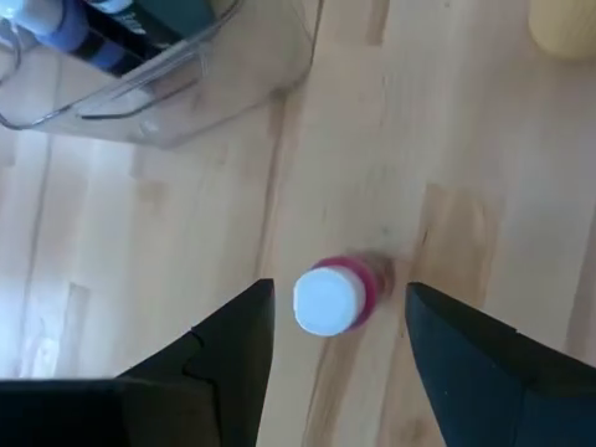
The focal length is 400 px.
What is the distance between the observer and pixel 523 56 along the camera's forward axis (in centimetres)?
22.5

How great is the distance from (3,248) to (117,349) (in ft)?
0.501

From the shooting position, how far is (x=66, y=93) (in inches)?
13.48

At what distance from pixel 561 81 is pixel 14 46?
16.73 inches

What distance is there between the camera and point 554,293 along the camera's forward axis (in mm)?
215

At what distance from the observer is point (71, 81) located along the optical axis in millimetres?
340

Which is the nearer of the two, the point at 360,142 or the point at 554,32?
the point at 554,32

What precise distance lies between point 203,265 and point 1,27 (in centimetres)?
26.2

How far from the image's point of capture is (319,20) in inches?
10.50

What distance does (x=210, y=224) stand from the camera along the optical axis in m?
0.291

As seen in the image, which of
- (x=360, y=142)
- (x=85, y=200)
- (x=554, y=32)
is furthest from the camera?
(x=85, y=200)

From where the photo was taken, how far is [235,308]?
85 mm

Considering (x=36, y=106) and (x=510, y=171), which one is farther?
(x=36, y=106)

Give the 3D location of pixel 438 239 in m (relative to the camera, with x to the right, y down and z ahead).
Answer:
(0.084, 0.009, 0.237)

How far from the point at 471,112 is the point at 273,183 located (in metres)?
0.130

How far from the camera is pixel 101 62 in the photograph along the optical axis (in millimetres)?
269

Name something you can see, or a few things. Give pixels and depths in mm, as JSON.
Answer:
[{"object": "pink paint bottle", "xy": [335, 298], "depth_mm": 157}]

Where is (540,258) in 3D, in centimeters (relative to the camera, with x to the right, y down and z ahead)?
(13.4, 2.0, 21.8)
